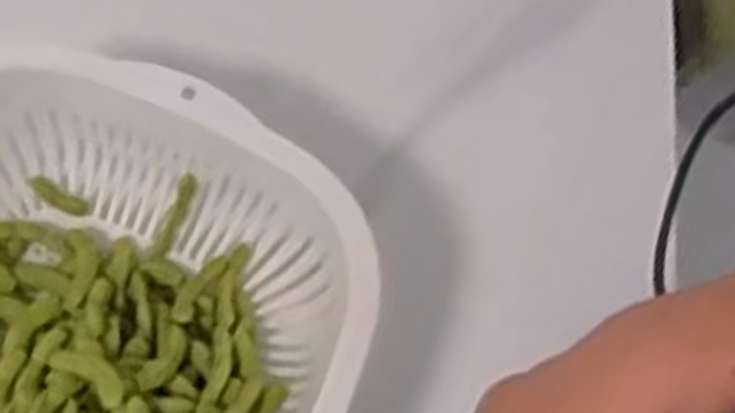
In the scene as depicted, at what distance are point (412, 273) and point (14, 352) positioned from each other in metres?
0.222

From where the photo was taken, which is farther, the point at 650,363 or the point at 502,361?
the point at 502,361

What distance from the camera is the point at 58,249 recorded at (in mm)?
590

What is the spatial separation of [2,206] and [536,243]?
28.3 cm

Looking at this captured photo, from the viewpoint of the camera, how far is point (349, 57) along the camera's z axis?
2.138 ft

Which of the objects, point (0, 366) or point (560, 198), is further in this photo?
point (560, 198)

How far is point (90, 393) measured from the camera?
53.6cm

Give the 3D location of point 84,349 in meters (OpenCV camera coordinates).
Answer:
(-0.133, 0.067, 0.550)

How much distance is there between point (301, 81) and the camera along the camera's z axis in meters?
0.644

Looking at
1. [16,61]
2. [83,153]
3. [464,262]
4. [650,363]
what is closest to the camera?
[650,363]

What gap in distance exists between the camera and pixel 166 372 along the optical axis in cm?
54.7

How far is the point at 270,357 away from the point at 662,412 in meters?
0.226

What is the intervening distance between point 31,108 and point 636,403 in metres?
0.318

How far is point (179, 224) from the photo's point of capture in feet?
1.955

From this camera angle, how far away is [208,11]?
64.8 centimetres

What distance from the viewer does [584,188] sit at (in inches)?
25.38

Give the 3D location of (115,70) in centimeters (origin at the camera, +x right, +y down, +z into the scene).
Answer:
(-11.6, -6.3, 54.3)

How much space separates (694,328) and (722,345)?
0.012 m

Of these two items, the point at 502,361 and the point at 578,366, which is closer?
the point at 578,366

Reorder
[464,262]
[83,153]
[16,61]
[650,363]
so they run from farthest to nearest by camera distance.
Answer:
[464,262] > [83,153] > [16,61] > [650,363]

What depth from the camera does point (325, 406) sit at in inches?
20.33

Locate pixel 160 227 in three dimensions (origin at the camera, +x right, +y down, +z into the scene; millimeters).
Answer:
(-105, 11, 601)

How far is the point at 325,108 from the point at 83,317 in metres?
0.175
